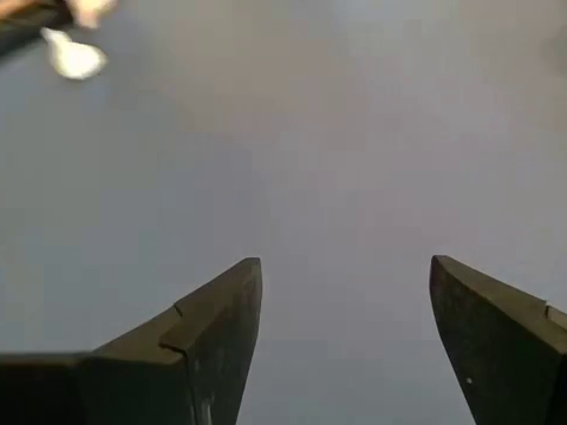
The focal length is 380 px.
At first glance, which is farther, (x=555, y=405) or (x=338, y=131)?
(x=338, y=131)

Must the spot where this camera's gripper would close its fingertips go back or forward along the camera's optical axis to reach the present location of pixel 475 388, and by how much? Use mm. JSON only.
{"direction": "back", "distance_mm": 26}

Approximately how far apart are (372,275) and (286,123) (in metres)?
0.131

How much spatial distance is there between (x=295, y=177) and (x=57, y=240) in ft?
0.542

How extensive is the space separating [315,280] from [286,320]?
26 mm

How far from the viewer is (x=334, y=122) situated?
261 mm

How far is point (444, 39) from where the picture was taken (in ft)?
0.925

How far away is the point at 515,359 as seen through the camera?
67mm

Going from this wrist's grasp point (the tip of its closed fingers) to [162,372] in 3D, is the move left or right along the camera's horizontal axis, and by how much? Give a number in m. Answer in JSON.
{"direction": "left", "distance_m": 0.033}

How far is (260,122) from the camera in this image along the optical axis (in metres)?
0.280

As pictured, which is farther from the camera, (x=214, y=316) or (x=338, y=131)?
(x=338, y=131)

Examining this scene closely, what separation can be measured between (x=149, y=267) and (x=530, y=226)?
0.693ft

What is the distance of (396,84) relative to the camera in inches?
10.51

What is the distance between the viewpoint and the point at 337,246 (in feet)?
0.681

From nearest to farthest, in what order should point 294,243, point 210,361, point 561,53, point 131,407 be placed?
point 131,407 < point 210,361 < point 294,243 < point 561,53

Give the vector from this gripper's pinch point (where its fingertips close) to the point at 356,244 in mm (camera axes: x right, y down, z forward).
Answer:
(22, -1, 97)

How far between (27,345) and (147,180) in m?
0.121

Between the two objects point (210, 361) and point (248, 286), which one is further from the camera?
point (248, 286)

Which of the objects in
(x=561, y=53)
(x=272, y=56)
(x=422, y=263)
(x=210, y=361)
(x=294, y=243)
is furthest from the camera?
(x=272, y=56)

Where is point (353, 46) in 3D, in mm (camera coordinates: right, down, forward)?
(57, -133, 304)

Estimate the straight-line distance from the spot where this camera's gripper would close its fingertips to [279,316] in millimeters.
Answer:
94

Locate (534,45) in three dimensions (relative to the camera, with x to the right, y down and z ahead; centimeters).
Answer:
(17.5, -11.7, 25.6)

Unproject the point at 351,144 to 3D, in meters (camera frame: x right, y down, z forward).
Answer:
(0.044, -0.044, 0.246)

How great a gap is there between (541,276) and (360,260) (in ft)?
0.279

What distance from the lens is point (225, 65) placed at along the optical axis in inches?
13.06

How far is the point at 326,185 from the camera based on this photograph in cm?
23.2

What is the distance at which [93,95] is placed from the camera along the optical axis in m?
0.357
